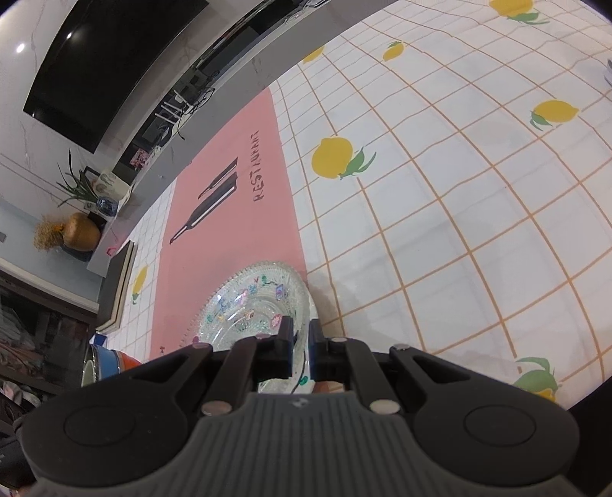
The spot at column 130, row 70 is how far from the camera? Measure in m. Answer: About 1.112 m.
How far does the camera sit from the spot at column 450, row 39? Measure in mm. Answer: About 229 mm.
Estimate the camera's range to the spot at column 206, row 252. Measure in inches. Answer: About 13.9 in.
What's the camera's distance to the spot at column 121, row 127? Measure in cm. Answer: About 144.2 cm.
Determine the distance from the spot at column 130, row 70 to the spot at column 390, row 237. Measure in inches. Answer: About 66.6 in.
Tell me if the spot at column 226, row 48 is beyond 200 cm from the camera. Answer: No.
